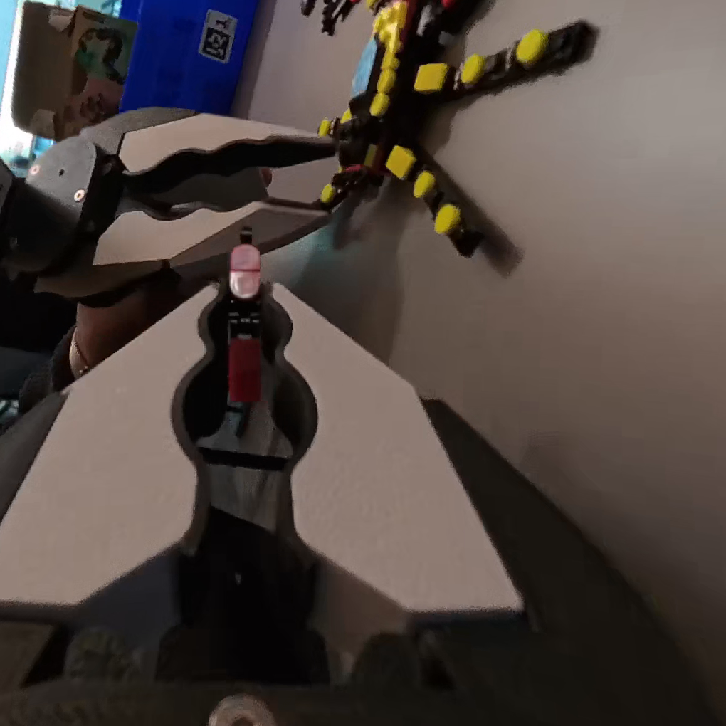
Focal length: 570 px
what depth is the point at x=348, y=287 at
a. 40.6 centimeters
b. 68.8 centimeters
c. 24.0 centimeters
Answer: c
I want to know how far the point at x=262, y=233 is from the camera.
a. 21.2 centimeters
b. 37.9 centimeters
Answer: a
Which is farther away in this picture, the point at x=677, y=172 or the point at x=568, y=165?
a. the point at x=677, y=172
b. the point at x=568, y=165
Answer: b
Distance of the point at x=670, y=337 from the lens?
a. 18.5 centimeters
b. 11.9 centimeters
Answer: b
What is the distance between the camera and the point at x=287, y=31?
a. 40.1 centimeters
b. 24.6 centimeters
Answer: a
